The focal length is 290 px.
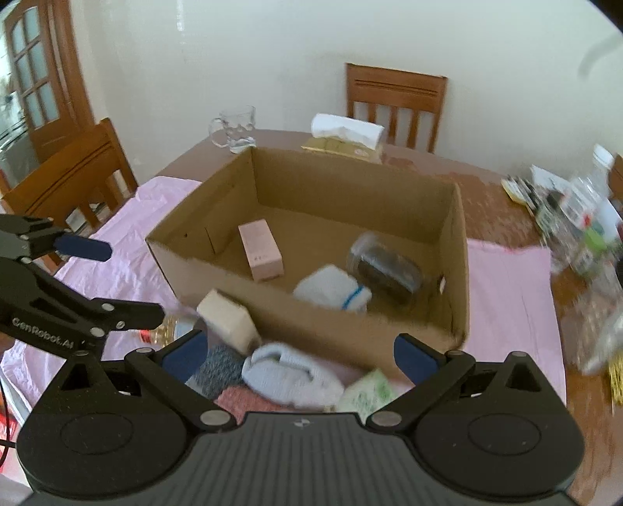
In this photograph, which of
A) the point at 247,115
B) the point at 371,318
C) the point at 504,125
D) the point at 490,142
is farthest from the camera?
the point at 490,142

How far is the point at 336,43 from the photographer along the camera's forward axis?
864 mm

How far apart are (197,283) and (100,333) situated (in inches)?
6.15

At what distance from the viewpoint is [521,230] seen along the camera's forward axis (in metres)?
0.418

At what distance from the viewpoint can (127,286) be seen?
354 mm

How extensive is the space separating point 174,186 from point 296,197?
0.896 ft

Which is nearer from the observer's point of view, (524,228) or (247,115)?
(524,228)

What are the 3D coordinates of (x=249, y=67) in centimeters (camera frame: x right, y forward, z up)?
(-22.4, 103.3, 87.3)

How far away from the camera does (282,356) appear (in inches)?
8.86

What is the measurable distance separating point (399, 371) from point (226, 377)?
0.506 ft

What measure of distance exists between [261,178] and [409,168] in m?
0.325

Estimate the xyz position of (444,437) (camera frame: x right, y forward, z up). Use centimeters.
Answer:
(2.9, 4.6, -3.4)

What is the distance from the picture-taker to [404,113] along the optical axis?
3.170 feet

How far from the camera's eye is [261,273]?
346mm

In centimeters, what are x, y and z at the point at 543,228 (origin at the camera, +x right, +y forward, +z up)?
(45.0, 39.4, 7.2)

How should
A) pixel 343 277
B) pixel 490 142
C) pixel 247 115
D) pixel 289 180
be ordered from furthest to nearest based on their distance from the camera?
pixel 490 142
pixel 247 115
pixel 289 180
pixel 343 277

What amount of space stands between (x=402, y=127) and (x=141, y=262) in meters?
1.047

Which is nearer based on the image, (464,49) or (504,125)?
(464,49)

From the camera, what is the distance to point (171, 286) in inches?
12.21

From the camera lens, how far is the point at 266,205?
458 mm

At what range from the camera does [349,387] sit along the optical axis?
0.242 m

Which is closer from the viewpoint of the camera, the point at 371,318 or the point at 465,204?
the point at 371,318

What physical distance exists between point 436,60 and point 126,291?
1176 millimetres
